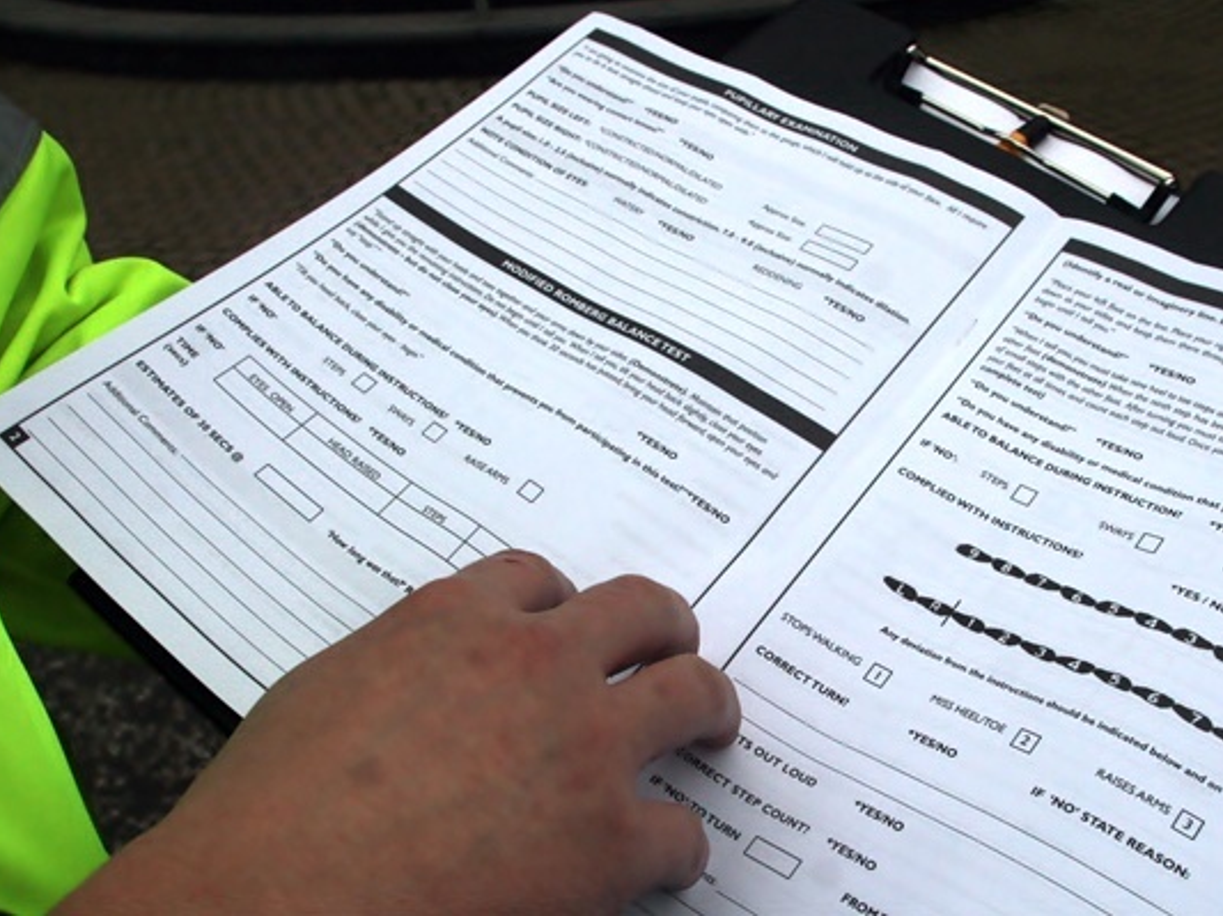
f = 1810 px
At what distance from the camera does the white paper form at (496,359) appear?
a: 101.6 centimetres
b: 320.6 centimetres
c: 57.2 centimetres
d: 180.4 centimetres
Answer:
c
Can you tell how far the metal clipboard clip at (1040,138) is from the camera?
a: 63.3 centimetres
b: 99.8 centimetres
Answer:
a
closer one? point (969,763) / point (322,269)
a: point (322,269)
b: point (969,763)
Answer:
b
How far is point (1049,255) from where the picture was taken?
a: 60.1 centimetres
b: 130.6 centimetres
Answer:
a
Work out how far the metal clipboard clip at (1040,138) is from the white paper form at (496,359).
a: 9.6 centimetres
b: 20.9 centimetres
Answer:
b
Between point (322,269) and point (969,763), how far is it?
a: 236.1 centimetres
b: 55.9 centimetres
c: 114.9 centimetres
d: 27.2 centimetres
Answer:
d
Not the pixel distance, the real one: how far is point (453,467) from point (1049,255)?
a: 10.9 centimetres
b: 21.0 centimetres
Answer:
b
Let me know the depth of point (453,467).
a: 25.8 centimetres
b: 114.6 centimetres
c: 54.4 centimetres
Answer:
c
